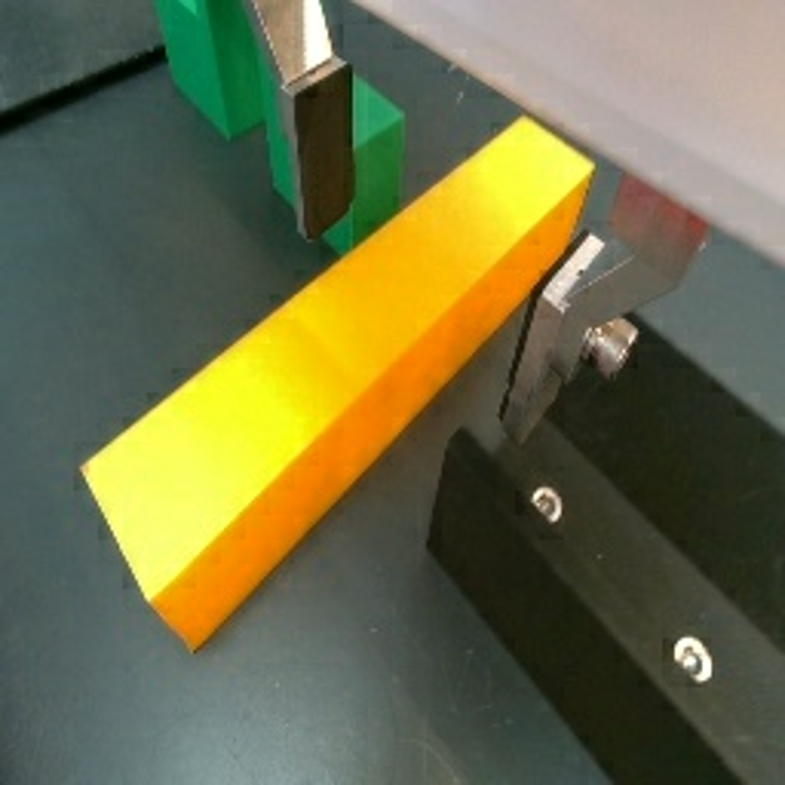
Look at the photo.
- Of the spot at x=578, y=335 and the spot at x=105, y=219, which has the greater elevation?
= spot at x=578, y=335
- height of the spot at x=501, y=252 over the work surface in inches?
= 1.4
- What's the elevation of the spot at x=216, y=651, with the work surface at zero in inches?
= 0.0
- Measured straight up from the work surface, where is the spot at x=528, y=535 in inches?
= 1.9
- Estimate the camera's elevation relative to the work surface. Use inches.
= 5.9
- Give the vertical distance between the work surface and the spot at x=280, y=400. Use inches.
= 1.5
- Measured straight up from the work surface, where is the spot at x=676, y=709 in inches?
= 1.9
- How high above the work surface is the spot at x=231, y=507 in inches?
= 1.5
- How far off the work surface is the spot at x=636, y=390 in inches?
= 1.0
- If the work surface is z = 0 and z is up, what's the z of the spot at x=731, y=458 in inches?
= 1.1
